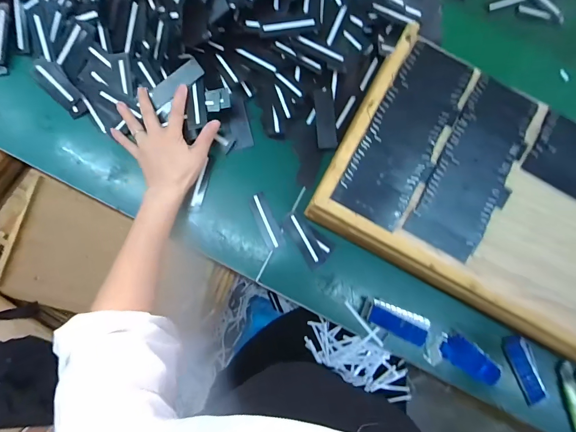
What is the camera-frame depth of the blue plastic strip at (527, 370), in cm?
49.6
